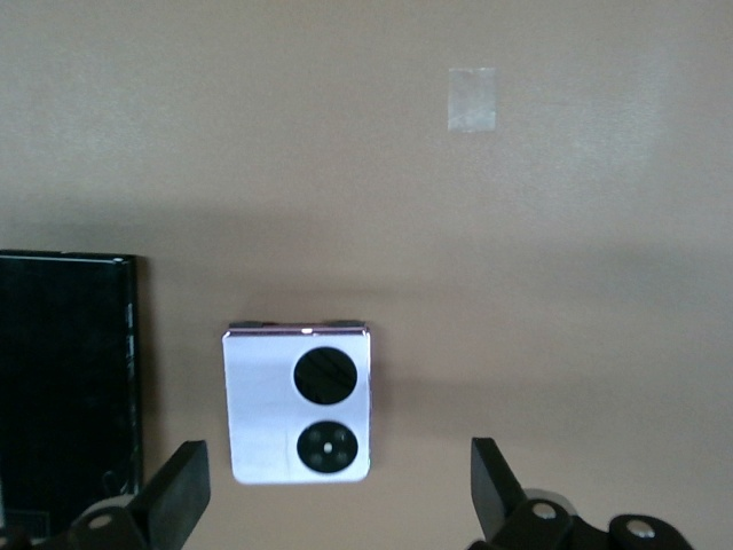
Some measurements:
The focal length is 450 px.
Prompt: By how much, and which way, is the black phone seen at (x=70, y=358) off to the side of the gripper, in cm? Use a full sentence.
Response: The off-center distance of the black phone seen at (x=70, y=358) from the gripper centerline is 14.2 cm to the left.

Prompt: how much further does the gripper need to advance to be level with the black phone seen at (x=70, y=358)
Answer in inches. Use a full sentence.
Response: Along the gripper's pointing direction, the black phone seen at (x=70, y=358) lies ahead of the fingertips by 2.4 in.

